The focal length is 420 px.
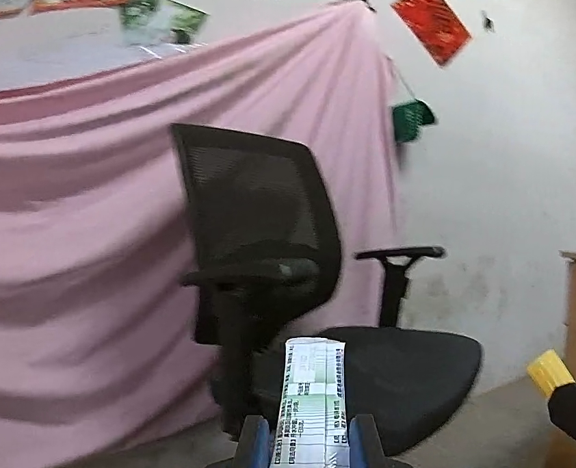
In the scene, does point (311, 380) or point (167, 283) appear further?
point (167, 283)

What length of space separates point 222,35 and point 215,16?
0.069 metres

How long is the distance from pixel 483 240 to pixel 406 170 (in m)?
0.490

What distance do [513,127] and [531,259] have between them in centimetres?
62.6

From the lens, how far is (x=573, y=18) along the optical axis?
213.9cm

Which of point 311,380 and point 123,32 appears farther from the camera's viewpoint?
point 123,32

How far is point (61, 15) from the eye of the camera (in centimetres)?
94.2

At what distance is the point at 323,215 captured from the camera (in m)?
1.060

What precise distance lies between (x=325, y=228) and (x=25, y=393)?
85.1cm

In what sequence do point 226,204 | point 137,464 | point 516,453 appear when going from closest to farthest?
point 226,204 → point 137,464 → point 516,453

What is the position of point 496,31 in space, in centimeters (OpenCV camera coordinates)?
(97.5, -104.5, 169.9)

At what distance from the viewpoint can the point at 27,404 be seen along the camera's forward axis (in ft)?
2.658

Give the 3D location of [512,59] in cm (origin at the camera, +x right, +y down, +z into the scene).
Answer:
(106.7, -92.1, 173.7)

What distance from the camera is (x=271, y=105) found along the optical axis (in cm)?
116.4

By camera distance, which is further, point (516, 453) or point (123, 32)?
point (516, 453)

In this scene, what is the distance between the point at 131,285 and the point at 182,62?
60.4 centimetres

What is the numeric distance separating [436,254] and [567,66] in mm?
2054

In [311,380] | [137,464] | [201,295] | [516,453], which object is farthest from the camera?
[516,453]

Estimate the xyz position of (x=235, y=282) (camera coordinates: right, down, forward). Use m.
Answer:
(-0.072, 0.065, 0.573)

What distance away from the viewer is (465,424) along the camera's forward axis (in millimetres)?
1371

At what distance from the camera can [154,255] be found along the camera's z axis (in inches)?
39.24

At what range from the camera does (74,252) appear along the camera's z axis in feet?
2.969

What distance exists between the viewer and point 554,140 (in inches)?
73.58
